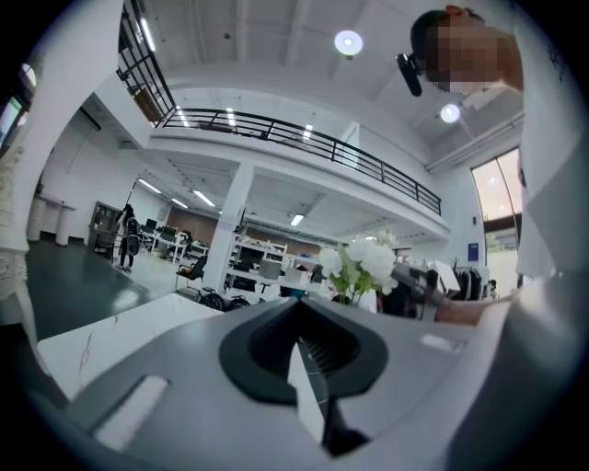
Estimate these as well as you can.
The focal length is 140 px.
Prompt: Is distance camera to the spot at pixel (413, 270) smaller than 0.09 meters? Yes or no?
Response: no

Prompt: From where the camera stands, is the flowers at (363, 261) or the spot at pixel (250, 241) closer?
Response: the flowers at (363, 261)

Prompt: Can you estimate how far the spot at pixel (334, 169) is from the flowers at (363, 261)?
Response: 2.45 meters

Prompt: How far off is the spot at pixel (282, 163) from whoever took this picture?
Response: 2.15 meters

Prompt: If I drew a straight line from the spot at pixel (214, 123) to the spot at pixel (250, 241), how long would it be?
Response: 2.66 meters

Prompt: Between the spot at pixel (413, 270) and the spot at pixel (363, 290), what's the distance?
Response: 0.11 meters

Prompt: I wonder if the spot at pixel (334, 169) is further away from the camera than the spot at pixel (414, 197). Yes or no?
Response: no

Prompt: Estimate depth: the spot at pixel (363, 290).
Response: 0.20 meters

